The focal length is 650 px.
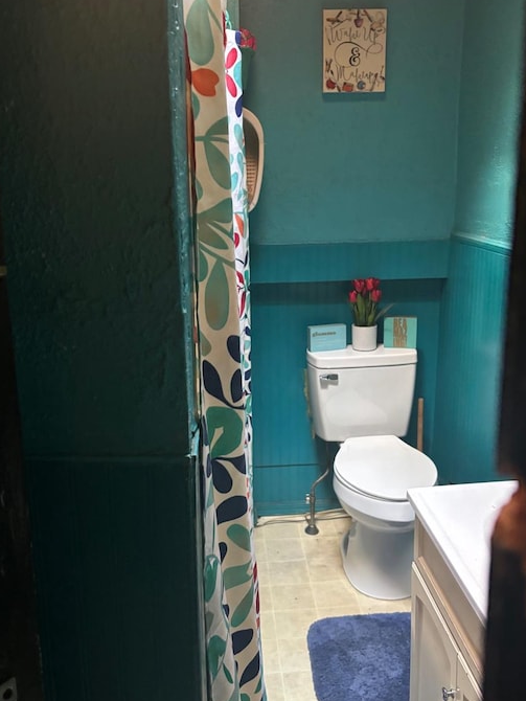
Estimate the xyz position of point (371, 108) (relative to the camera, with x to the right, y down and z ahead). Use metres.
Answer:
(0.41, -0.91, 2.42)

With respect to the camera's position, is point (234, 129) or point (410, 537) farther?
point (410, 537)

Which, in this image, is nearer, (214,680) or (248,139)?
(214,680)

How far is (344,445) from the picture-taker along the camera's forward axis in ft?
8.19

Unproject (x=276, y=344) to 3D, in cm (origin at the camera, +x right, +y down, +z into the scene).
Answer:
(6, -2, 265)

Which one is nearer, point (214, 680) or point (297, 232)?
point (214, 680)

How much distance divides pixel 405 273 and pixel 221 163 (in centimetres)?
174

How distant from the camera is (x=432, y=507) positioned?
147cm

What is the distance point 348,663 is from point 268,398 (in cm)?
105

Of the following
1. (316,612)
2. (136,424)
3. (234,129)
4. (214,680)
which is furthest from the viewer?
(316,612)

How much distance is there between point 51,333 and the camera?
0.85 m

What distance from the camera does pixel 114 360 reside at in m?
0.86

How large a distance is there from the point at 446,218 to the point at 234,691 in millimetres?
1954

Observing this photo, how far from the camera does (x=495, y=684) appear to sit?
0.69 ft

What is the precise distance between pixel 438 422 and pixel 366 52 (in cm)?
146

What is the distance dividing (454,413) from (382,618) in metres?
0.79

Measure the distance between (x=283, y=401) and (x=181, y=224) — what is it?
1915 millimetres

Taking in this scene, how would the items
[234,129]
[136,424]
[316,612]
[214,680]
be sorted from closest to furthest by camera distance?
[136,424]
[214,680]
[234,129]
[316,612]

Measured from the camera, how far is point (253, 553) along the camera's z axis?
1193 millimetres

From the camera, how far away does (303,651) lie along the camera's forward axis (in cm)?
209

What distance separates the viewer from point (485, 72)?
7.09 feet

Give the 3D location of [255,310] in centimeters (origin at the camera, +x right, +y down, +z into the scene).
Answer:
(-3, -16, 262)

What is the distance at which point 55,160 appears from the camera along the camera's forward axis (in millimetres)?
791
